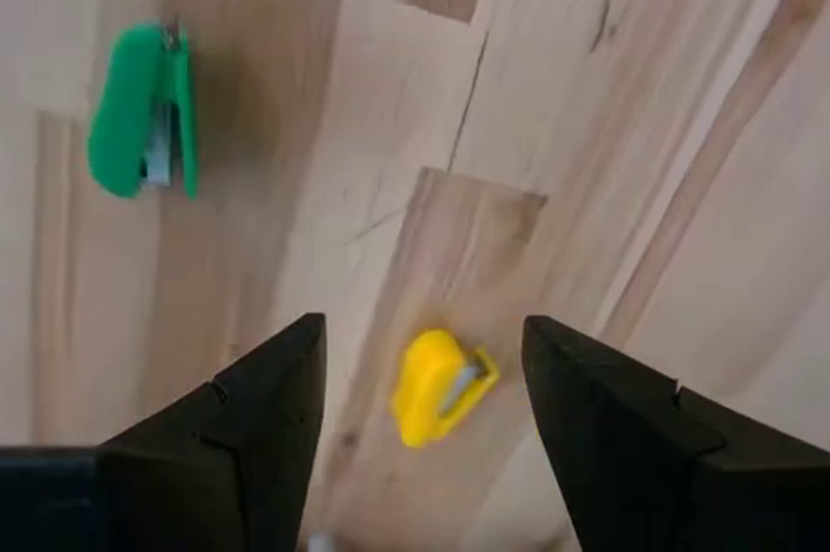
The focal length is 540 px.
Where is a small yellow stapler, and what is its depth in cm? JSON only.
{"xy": [437, 387], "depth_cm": 17.6}
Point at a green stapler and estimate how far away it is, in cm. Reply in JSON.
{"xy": [144, 112], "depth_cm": 12.0}
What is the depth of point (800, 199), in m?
0.193
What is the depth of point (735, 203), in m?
0.187
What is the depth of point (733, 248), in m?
0.196
